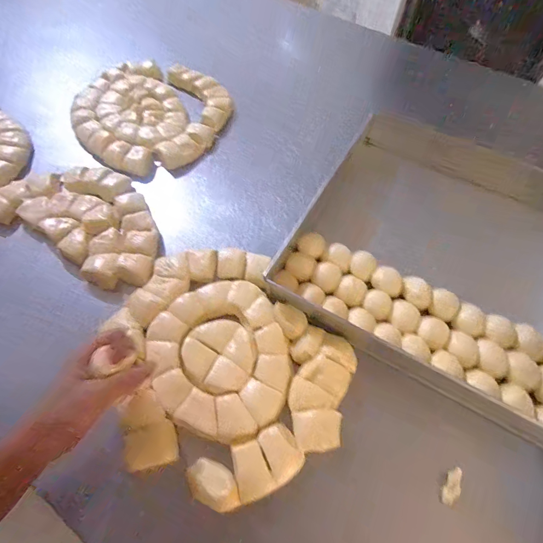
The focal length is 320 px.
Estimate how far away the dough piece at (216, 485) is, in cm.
33.2
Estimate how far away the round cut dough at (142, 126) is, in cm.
64.1
